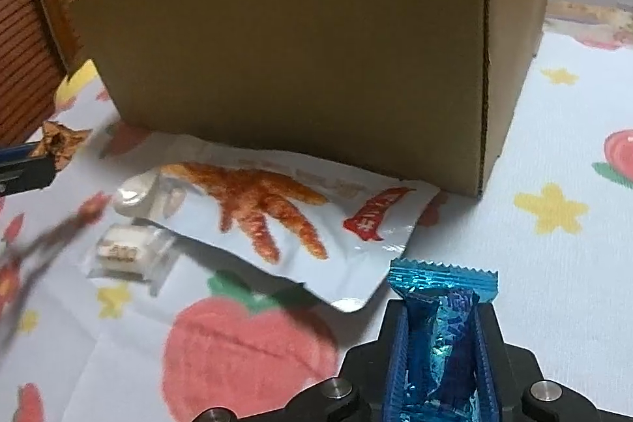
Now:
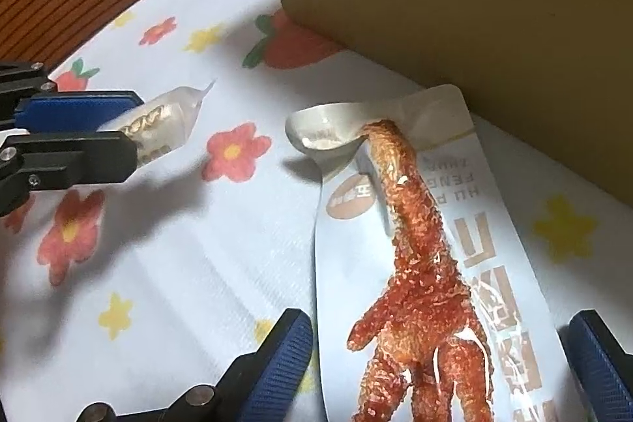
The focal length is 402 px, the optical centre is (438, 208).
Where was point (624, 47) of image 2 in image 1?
[239, 61]
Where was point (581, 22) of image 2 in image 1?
[220, 59]
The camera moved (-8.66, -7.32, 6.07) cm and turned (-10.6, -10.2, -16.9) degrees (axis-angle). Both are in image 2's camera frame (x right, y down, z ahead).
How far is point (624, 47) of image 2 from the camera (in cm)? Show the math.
Same point in image 1: (239, 61)
Lens distortion: too large to triangulate
Depth: about 9.5 cm
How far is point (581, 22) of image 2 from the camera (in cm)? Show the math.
Same point in image 1: (220, 59)
Lens distortion: too large to triangulate
Depth: about 9.9 cm
